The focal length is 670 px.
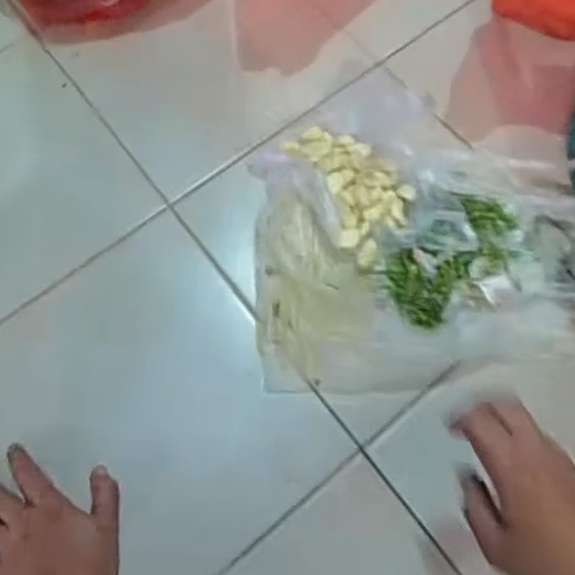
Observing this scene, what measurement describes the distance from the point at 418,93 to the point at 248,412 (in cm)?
39.1

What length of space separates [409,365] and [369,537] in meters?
0.148

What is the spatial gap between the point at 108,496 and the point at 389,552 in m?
0.236

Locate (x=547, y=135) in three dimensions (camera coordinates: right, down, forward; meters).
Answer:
(0.283, -0.170, 0.734)

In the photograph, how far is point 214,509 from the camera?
27.20 inches

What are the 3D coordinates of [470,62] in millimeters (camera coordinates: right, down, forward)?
(212, -264, 762)

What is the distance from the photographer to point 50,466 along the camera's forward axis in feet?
2.081

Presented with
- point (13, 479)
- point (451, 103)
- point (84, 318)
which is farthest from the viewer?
point (451, 103)

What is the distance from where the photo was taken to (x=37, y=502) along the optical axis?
592 mm

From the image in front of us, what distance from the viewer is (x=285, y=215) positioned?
0.688 meters

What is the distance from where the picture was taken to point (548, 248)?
68.8 centimetres

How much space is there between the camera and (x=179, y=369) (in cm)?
70.1

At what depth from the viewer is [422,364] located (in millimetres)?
658

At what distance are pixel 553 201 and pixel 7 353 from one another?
55.2cm

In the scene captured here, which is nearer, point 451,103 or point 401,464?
point 401,464

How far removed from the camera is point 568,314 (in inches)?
26.08

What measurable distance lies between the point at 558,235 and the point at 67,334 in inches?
19.35

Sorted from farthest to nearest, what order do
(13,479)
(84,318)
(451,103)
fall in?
1. (451,103)
2. (84,318)
3. (13,479)

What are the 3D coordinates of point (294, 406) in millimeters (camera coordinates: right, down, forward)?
(5, 113, 718)

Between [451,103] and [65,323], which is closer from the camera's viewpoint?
[65,323]

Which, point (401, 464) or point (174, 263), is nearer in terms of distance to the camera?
point (401, 464)

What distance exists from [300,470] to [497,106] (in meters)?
0.443

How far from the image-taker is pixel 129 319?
0.685 m
